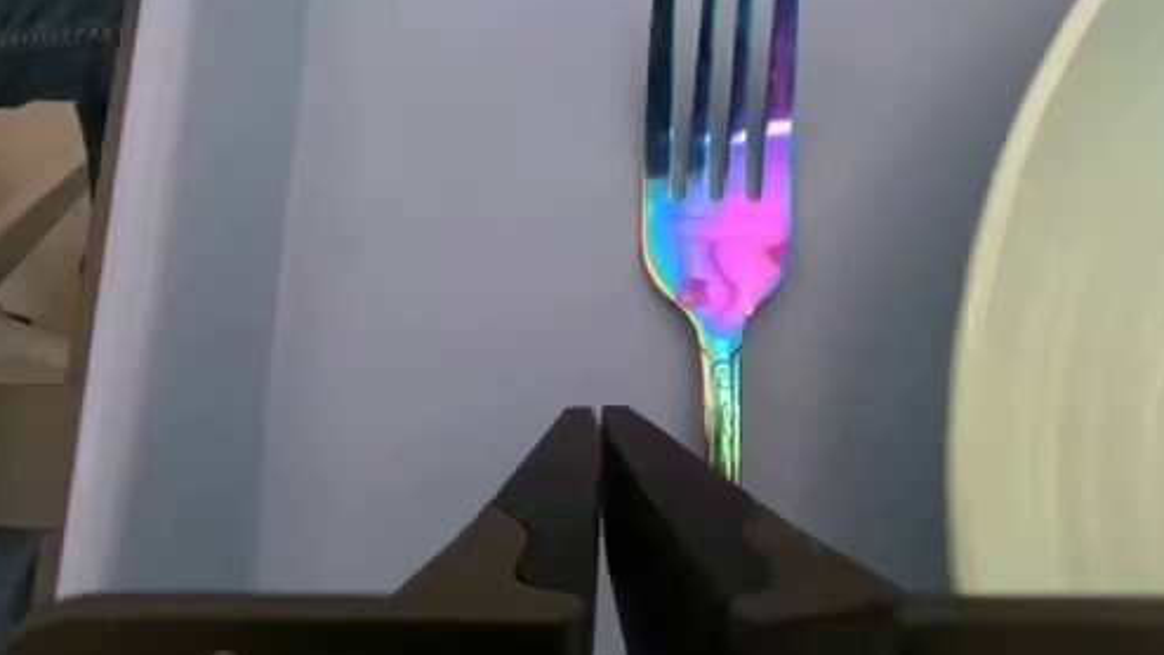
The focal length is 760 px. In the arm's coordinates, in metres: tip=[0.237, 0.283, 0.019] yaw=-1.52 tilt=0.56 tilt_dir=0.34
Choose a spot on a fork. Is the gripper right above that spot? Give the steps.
Fork: at (717, 232)
Spot straight below the gripper: (603, 433)
Offset right in the picture ≈ 0.020 m
Offset up in the picture ≈ 0.033 m
Picture right, in the arm's axes = (cos(yaw), sin(yaw)) = (cos(-1.52), sin(-1.52)) = (0.051, -0.999)
Picture up, in the arm's axes = (-sin(yaw), cos(yaw)) = (0.999, 0.051)
Move = offset right * picture right + offset up * picture up = 0.020 * (0.051, -0.999) + 0.033 * (0.999, 0.051) = (0.034, -0.018) m
New position = tip + move = (0.237, 0.283) + (0.034, -0.018) = (0.271, 0.265) m
Distance to move = sqrt(0.034^2 + (-0.018)^2) = 0.038 m
Lined up (within 0.02 m)? 0.038 >= 0.02, so no
